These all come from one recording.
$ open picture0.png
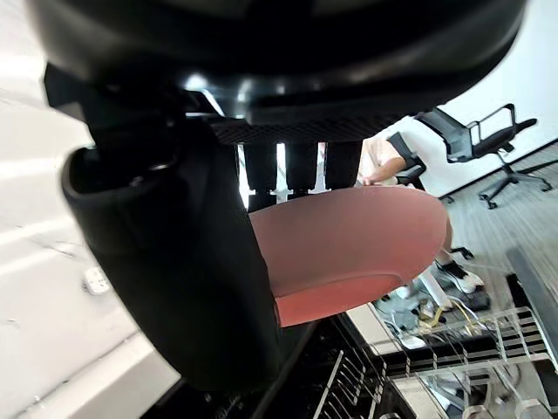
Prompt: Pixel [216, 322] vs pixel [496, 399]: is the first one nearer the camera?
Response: Yes.

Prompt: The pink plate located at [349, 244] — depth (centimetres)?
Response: 9.3 centimeters from the camera.

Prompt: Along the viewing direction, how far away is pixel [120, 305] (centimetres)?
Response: About 77.5 centimeters.

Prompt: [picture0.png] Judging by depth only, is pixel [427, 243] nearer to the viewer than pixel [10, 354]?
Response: Yes.

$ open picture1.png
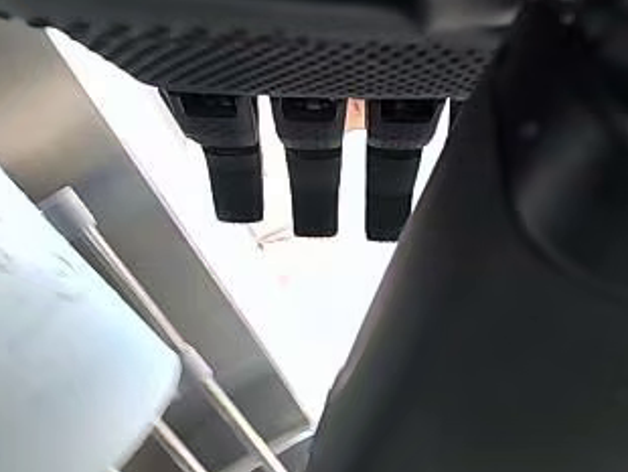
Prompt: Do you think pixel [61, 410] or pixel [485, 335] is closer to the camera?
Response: Going with pixel [485, 335].

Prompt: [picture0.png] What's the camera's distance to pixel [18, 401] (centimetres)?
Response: It's 53.9 centimeters away.

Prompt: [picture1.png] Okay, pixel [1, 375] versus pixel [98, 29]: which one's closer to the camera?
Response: Pixel [98, 29] is closest.

